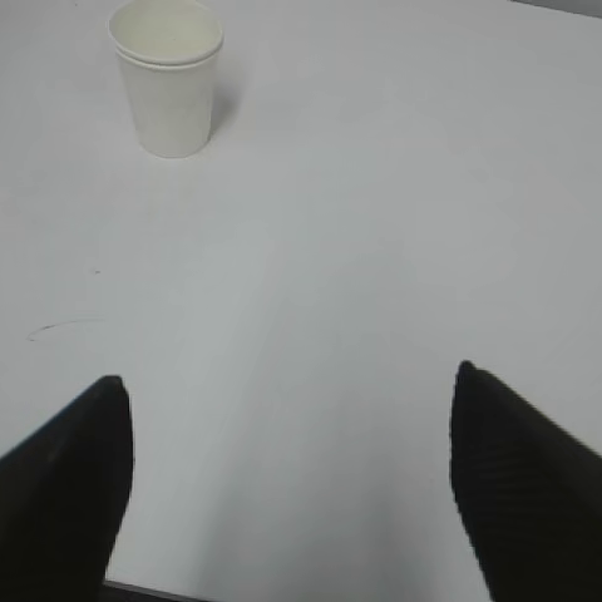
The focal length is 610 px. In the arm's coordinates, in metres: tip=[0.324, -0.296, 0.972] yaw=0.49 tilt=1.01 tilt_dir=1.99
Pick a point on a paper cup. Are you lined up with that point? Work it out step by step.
Paper cup: at (168, 40)
Spot straight below the gripper: (239, 572)
Offset right in the image: about -0.062 m
Offset up in the image: about 0.331 m
Image right, in the arm's axes = (cos(yaw), sin(yaw)) = (cos(0.49), sin(0.49)) = (0.882, 0.471)
Image up, in the arm's axes = (-sin(yaw), cos(yaw)) = (-0.471, 0.882)
Move = offset right * image right + offset up * image up = -0.062 * (0.882, 0.471) + 0.331 * (-0.471, 0.882) = (-0.211, 0.263) m
Goal = tip + move = (0.324, -0.296) + (-0.211, 0.263) = (0.113, -0.033) m
Length of the move = sqrt((-0.211)^2 + 0.263^2) = 0.337 m
Lined up (within 0.02 m)? 0.337 >= 0.02, so no
